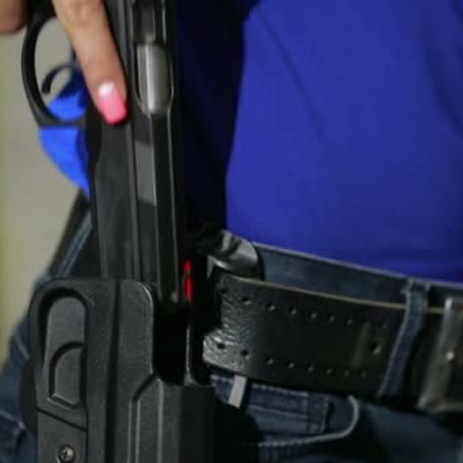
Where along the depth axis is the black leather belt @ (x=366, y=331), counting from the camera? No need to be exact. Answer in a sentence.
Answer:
It's about 740 mm away.
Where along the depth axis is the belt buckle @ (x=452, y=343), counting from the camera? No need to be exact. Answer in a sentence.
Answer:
It's about 762 mm away.
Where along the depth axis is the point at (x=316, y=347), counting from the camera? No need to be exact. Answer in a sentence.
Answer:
It's about 729 mm away.
